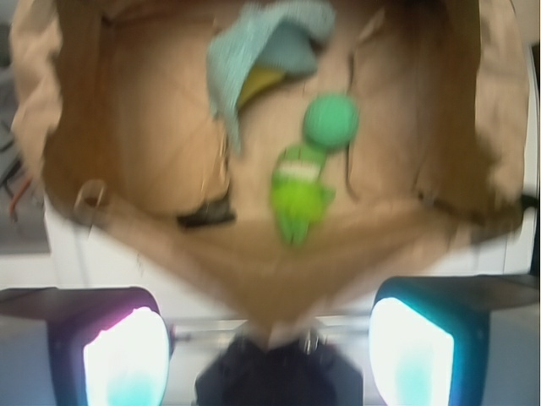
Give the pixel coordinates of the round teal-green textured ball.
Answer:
(330, 121)

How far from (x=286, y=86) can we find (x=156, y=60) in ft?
0.408

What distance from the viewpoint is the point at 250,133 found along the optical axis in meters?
0.262

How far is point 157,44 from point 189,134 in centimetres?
9.0

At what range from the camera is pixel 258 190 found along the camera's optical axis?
26.5cm

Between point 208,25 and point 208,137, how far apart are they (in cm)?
10.4

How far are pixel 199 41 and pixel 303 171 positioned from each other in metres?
0.155

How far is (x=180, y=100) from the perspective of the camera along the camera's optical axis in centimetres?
25.7

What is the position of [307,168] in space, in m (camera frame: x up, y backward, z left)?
(0.034, -0.248, -0.045)

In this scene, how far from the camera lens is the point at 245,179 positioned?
264 millimetres

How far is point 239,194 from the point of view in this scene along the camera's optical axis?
0.265 meters

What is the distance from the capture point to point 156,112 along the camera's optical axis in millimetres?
257

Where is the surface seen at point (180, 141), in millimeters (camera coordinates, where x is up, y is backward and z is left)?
(61, -260, 72)

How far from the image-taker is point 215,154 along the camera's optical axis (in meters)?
0.260

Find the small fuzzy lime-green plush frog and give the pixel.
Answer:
(300, 190)

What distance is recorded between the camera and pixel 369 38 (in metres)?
0.250
